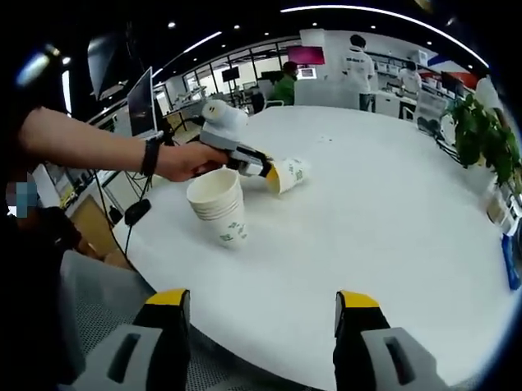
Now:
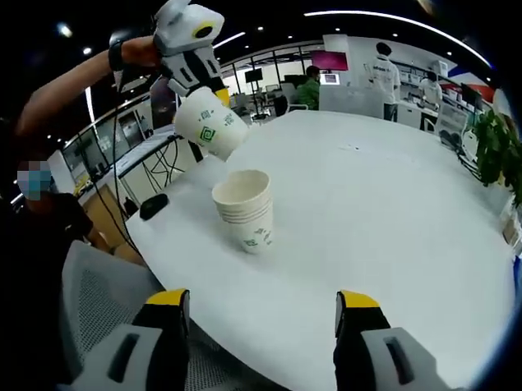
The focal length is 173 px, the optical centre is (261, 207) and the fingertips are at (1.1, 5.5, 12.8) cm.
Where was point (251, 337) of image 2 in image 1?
[245, 331]
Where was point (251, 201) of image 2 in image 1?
[222, 197]
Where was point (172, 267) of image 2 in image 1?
[159, 268]
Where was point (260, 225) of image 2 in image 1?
[232, 219]
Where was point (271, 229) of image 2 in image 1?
[244, 222]
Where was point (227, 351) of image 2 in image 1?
[225, 349]
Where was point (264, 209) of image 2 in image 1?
[235, 203]
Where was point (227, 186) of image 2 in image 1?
[199, 185]
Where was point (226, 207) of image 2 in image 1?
[200, 205]
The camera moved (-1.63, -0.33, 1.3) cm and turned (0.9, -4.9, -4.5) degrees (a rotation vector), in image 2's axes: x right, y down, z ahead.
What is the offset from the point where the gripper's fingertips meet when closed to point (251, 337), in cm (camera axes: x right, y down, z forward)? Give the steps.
Match in image 1: (245, 331)
Lens distortion: too large to triangulate
Depth ≈ 16.9 cm
Right of the camera ≈ -1.2 cm
Down from the camera ≈ 15.9 cm
Offset = (right, down, depth) − fingertips = (-1.2, 15.9, 16.9) − (1.1, 5.5, 12.8) = (-2.3, 10.4, 4.1) cm
Would closing now pinch that exact spot? no
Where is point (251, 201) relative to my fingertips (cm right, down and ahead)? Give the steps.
Match in image 1: (222, 197)
Lens distortion: small
Corrected for the turn = (222, 197) rotated by (-0.9, 4.9, 4.5) degrees = (238, 197)
Shift in x = 238 − 251 = -13 px
Pixels from centre = 238 − 261 = -23 px
Depth = (focal length × move right − pixels from centre × move ahead) / shift = (173 × (-1.63) − (-23) × 1.3) / (-13) = (-281.99 − (-29.9)) / (-13) = -252.09 / (-13) = 19.4 cm
Right of the camera = (x − centre x) × depth / focal length = (251 − 261) × 19.4 / 173 = -1.1 cm
Down from the camera = (y − centre y) × depth / focal length = (201 − 207) × 19.4 / 173 = -0.7 cm
Offset = (right, down, depth) − fingertips = (-1.1, -0.7, 19.4) − (1.1, 5.5, 12.8) = (-2.2, -6.2, 6.6) cm
Would closing now pinch that exact spot? no
